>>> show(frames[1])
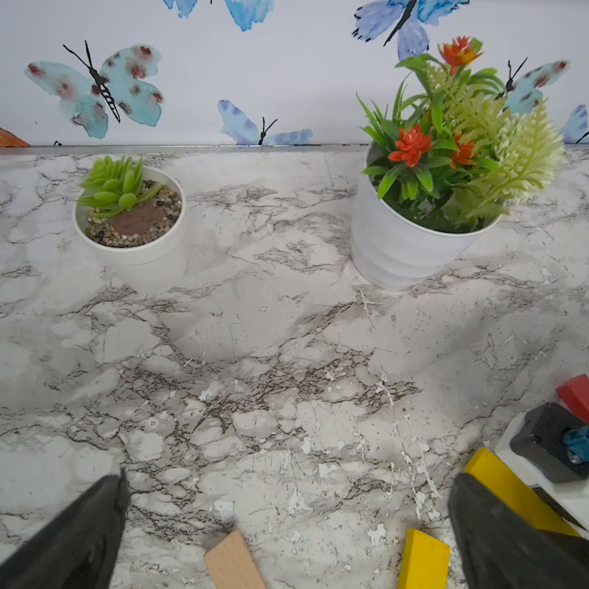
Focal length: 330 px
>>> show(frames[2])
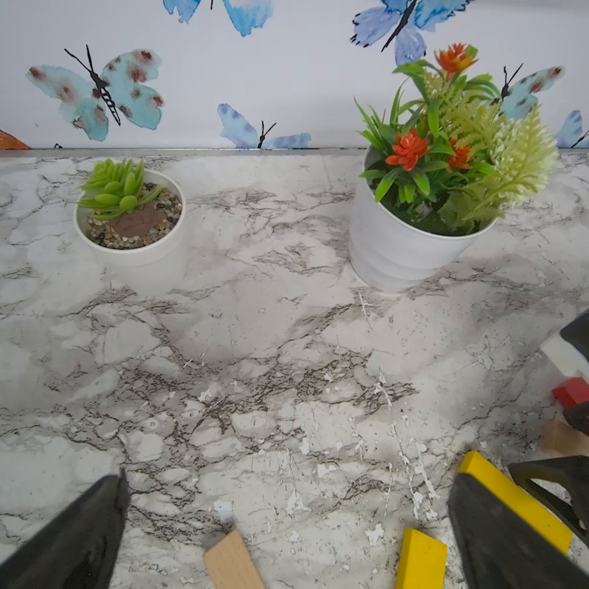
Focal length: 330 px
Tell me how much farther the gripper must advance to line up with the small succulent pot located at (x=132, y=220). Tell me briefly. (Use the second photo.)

About 22.2 cm along the axis.

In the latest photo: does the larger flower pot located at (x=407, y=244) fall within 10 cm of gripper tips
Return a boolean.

False

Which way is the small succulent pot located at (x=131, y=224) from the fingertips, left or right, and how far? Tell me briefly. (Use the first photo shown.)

That's 12.8 cm left.

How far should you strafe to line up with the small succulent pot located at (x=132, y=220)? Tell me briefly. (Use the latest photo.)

About 12.8 cm left, I think.

